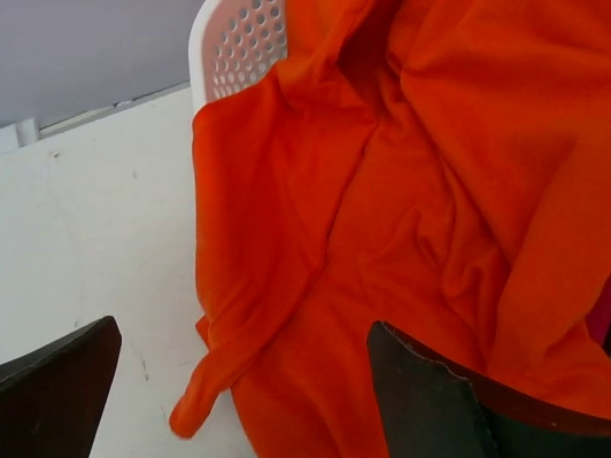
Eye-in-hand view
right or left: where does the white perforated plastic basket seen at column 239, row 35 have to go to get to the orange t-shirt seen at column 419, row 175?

Right

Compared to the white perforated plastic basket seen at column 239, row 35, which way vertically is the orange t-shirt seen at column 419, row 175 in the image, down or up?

Down

